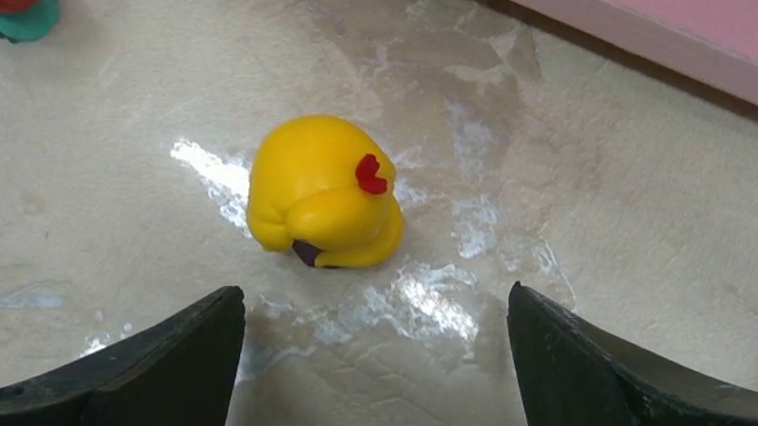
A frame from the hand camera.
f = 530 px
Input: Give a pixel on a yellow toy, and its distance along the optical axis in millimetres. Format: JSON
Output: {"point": [322, 194], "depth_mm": 113}
